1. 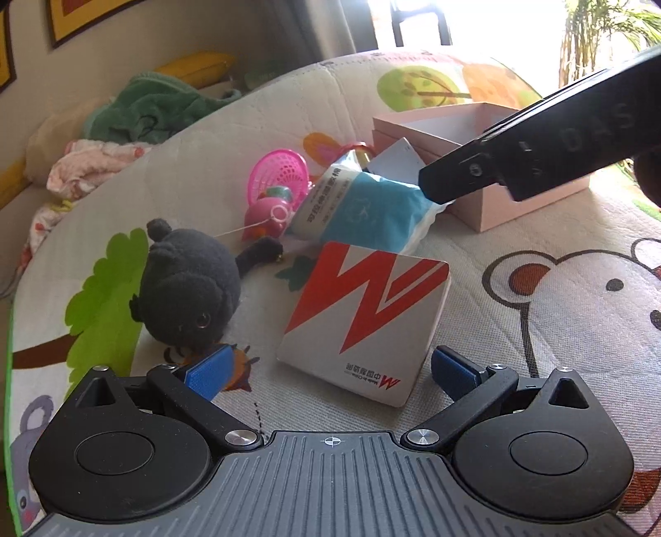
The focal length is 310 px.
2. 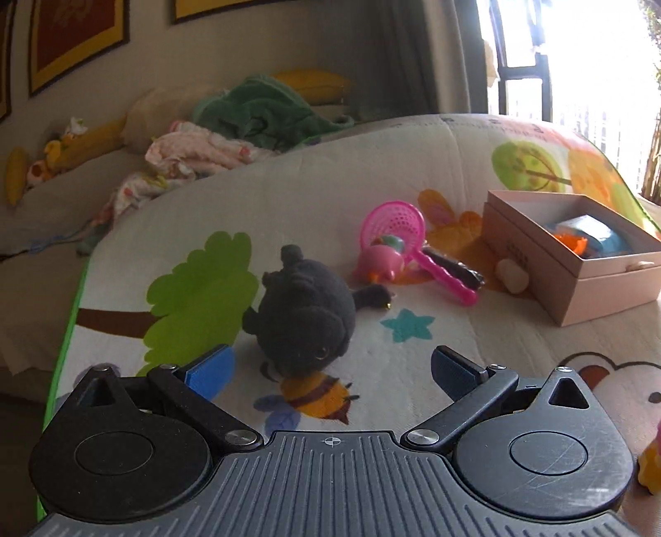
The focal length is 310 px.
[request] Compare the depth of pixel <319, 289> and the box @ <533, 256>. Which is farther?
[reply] the box @ <533, 256>
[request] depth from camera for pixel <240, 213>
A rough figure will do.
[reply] 401 millimeters
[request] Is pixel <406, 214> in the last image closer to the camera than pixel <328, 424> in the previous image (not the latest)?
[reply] no
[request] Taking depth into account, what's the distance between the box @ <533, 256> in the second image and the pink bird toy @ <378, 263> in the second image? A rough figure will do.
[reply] 162 millimeters
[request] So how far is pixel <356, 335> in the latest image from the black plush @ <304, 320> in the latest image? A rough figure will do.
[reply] 79 millimeters
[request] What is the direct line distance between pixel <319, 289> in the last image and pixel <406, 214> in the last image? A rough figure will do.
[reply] 182 millimeters
